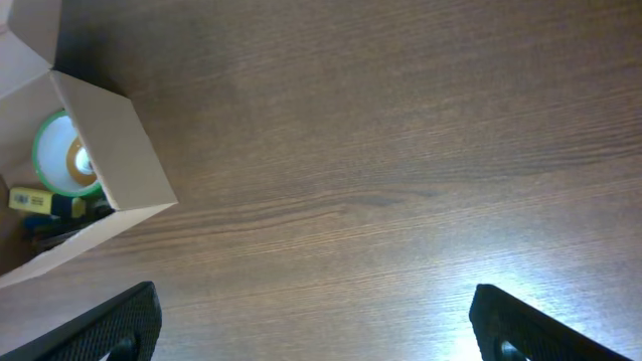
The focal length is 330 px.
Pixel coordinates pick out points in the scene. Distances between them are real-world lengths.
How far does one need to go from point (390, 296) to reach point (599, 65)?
0.32m

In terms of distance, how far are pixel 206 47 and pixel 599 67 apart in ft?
1.38

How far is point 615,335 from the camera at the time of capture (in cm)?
33.0

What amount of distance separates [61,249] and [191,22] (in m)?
0.27

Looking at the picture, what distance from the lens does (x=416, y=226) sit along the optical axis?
0.35m

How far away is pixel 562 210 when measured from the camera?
33.6 centimetres

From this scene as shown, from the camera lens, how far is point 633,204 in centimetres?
33.0

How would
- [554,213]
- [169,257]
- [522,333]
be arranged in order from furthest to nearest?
[169,257] → [554,213] → [522,333]

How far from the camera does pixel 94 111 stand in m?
0.31

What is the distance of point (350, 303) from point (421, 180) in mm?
152

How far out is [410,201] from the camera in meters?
0.35

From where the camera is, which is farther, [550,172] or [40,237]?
[40,237]

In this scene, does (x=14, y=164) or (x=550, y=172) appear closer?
(x=550, y=172)

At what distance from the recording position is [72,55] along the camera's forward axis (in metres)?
0.38

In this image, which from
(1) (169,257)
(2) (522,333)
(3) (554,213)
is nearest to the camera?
(2) (522,333)

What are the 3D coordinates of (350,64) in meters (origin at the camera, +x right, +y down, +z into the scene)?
(0.032, -0.127, 0.356)

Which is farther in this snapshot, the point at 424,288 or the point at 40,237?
the point at 40,237

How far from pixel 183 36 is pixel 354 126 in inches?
8.81

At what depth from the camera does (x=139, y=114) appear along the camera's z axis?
37.6cm

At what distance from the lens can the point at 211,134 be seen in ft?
1.21

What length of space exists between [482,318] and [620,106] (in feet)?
1.23

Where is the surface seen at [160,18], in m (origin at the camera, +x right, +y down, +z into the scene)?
(-0.187, -0.189, 0.376)

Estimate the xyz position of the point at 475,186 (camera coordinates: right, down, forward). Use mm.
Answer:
(162, 6, 343)
